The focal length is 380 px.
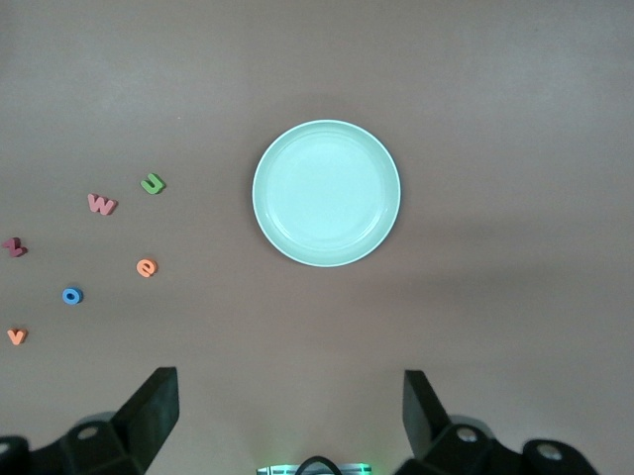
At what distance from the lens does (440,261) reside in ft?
1.851

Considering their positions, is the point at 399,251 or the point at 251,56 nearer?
the point at 251,56

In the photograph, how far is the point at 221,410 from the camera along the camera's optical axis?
0.624 meters

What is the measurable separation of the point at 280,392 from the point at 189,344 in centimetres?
16.4

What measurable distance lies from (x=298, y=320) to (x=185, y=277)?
0.590 feet

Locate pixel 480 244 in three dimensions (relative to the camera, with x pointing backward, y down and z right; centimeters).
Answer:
(-55.9, 0.9, 23.6)

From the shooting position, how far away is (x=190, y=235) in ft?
1.806

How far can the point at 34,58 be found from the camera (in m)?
0.492

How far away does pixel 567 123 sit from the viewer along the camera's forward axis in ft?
1.702

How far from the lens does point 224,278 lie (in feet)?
1.861

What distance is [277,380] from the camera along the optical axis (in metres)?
0.611

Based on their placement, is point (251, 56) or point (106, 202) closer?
point (251, 56)

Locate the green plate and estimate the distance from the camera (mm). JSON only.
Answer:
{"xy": [327, 193], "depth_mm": 534}

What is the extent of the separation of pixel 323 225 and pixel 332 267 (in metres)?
0.066

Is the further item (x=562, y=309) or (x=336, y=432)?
(x=336, y=432)

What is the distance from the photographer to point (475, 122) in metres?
0.517

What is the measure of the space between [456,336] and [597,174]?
309mm

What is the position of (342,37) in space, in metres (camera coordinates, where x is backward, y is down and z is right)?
(-0.490, -0.260, 0.029)
